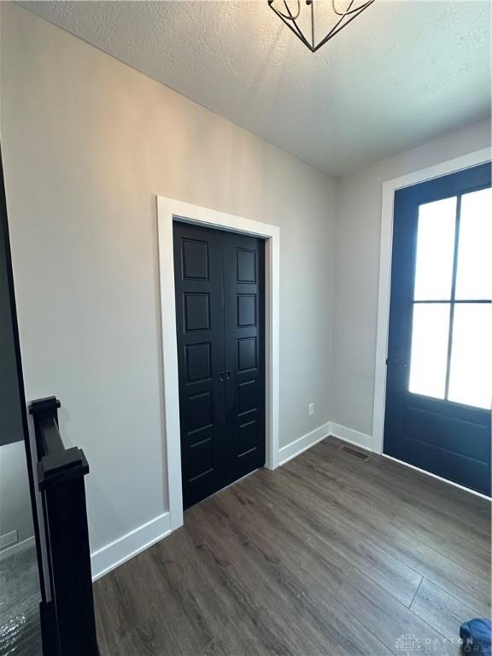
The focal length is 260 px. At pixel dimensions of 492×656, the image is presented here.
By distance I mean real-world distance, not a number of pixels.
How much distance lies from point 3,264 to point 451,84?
99.2 inches

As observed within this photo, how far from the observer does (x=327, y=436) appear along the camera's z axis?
2.86 meters

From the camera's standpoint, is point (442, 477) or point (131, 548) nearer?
point (131, 548)

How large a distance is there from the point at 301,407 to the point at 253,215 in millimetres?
1810

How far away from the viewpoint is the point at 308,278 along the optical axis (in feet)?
8.20

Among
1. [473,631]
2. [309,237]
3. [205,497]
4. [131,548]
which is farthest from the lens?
[309,237]

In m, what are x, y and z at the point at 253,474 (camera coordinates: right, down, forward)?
(0.06, 1.26, 2.23)

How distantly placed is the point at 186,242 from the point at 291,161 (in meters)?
1.28

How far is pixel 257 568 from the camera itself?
1.44 meters

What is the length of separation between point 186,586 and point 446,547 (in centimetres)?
152

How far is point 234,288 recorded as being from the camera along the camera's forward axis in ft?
6.52

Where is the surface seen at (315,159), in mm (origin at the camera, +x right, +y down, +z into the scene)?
(617, -1494, 2299)

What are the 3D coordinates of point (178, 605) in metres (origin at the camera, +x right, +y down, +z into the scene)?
(-0.33, 1.35, 1.27)

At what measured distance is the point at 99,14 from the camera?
1.12 m

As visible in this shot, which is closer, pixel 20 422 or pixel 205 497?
pixel 20 422

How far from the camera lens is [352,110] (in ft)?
5.62

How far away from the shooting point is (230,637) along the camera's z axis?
114cm

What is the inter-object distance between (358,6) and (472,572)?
284cm

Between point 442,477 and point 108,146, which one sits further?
point 442,477

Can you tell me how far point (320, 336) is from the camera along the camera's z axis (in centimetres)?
271

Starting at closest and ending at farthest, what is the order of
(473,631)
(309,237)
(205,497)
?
(473,631), (205,497), (309,237)

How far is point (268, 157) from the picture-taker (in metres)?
2.05

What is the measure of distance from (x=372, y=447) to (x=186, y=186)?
2.76m
